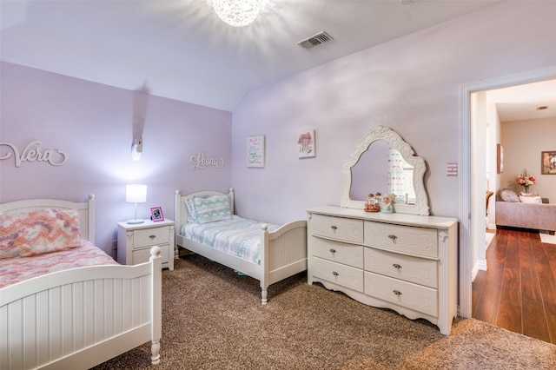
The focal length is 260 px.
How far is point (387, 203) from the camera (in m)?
2.709
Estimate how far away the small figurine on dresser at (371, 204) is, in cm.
281.2
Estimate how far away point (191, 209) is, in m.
3.912
